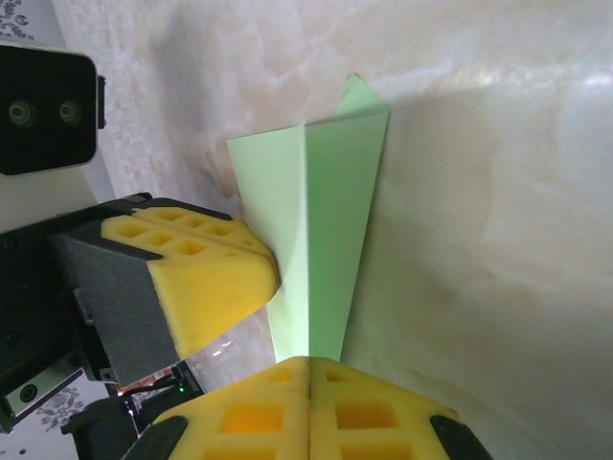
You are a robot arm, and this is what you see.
**Question:** I'd like to know which is nearer the camera: the narrowing paper at 321,212 or point 223,95.
A) point 223,95
B) the narrowing paper at 321,212
**Answer:** B)

**Question:** Depth of point 22,388 from the viewer?
A) 6.3 cm
B) 13.2 cm
**Answer:** B)

**Question:** Where along the depth axis is point 246,262, counting from the camera?
A) 12.2 cm
B) 6.1 cm
C) 24.4 cm
**Answer:** A)

**Question:** How far is point 430,327 from where the picture was taken?
A) 2.5 cm
B) 4.5 cm
C) 8.2 cm
**Answer:** C)

**Question:** How far do you reckon point 430,327 is from the narrowing paper at 321,212?
A) 3.6 cm
B) 2.0 cm
C) 6.7 cm
**Answer:** A)

**Question:** Depth of point 210,115 minus depth of point 318,315?
A) 8.2 cm
B) 4.1 cm
**Answer:** B)

**Question:** Give the depth of point 43,56 relative to the camera.
A) 6.3 cm
B) 12.7 cm
C) 25.8 cm
**Answer:** B)

**Question:** Measure how far point 223,95 and point 22,388 are from each other.
A) 12.6 cm
B) 24.9 cm
C) 96.7 cm
D) 49.1 cm
**Answer:** A)

